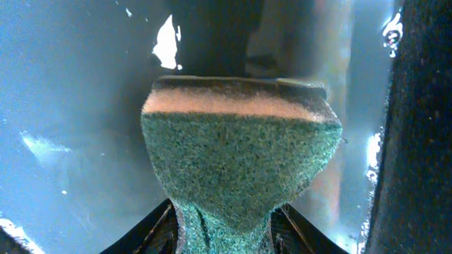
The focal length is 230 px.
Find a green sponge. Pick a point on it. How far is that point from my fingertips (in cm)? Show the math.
Where the fingertips would meet: pixel (223, 210), depth ≈ 9.5 cm
Green sponge: pixel (242, 133), depth ≈ 5.9 cm
Ahead = object depth - fingertip depth = 5.9 - 9.5 = -3.6 cm
Right of the fingertips ≈ 0.5 cm
Down from the fingertips ≈ -3.3 cm
Distance = √(ahead² + right² + down²) = √((-3.6)² + 0.5² + (-3.3)²) = 4.9 cm
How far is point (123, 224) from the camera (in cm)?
11.2
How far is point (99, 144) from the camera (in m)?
0.089
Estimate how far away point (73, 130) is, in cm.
8.5
